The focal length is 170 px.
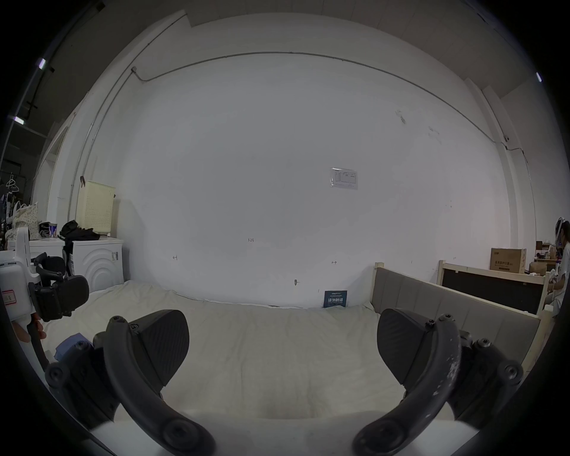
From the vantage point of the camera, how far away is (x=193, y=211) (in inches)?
47.57

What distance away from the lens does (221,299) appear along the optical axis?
3.844 ft

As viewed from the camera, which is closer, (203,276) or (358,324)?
(358,324)

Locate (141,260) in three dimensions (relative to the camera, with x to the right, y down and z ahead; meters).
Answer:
(-1.351, 0.302, 1.185)

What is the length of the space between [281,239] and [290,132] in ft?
2.863

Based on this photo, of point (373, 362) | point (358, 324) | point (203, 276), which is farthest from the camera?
point (203, 276)

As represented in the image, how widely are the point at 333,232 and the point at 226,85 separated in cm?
178.1

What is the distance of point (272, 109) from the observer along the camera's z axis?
124.5 cm

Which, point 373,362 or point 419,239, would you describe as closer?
point 373,362

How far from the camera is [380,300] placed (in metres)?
0.952

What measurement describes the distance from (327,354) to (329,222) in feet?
2.872

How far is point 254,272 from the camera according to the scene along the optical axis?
118.8 centimetres

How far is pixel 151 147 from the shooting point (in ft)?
4.040

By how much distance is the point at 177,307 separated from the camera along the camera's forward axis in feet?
2.819

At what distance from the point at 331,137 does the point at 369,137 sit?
1.212ft

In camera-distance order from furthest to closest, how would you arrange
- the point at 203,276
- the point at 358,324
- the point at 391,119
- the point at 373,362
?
the point at 391,119, the point at 203,276, the point at 358,324, the point at 373,362

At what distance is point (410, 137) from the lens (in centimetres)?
125.7

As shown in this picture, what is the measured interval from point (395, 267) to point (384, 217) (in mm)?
429

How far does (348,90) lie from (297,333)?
2096 mm

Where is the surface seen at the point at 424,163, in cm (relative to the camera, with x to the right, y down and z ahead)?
(142.5, -66.7, 124.5)

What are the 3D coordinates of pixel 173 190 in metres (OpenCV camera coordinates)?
(-0.954, -0.326, 1.215)

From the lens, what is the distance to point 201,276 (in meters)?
1.182
